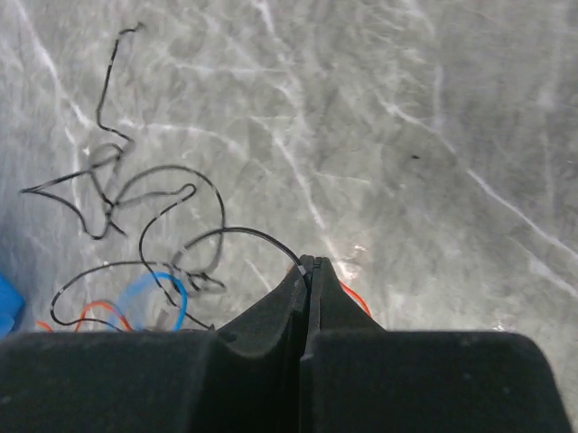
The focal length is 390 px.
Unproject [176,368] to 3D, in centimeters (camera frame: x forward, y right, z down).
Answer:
(3.2, -0.9, 1.2)

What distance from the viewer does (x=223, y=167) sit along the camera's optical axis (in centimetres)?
21.6

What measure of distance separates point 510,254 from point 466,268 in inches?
0.80

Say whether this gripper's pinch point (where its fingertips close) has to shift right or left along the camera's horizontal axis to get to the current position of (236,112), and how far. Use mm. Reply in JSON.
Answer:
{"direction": "left", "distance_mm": 37}

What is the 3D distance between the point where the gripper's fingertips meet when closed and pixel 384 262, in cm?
5.6

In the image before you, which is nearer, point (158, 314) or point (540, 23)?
point (540, 23)

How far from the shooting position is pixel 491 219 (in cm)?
16.8

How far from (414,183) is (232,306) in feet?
0.406

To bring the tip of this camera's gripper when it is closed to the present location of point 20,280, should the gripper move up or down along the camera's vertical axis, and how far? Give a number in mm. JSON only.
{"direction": "down", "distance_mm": 27}

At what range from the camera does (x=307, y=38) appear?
186 millimetres

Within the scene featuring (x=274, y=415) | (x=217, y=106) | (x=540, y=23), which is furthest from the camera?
(x=217, y=106)

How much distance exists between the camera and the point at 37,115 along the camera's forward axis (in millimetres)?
260

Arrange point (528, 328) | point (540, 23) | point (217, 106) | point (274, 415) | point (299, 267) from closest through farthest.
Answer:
point (274, 415) < point (299, 267) < point (540, 23) < point (528, 328) < point (217, 106)

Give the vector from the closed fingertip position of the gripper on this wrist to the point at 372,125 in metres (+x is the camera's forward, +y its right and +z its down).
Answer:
(0.032, 0.030, -0.061)

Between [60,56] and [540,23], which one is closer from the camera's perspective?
[540,23]

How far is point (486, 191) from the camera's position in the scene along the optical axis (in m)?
0.167

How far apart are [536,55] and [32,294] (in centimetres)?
33.7

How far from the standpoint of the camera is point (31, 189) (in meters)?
0.274

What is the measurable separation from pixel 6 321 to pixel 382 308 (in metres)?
0.235

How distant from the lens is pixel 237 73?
0.203m

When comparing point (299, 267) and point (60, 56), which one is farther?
point (60, 56)

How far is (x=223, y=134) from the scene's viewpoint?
0.212 metres

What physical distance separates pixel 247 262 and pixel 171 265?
51 millimetres

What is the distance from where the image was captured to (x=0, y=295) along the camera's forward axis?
11.07 inches

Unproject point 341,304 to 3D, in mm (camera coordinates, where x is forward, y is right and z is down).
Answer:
(94, 13, 21)

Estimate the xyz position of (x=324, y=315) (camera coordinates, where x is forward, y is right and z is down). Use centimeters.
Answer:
(8.6, 0.8, 2.2)

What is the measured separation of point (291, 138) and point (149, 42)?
97mm
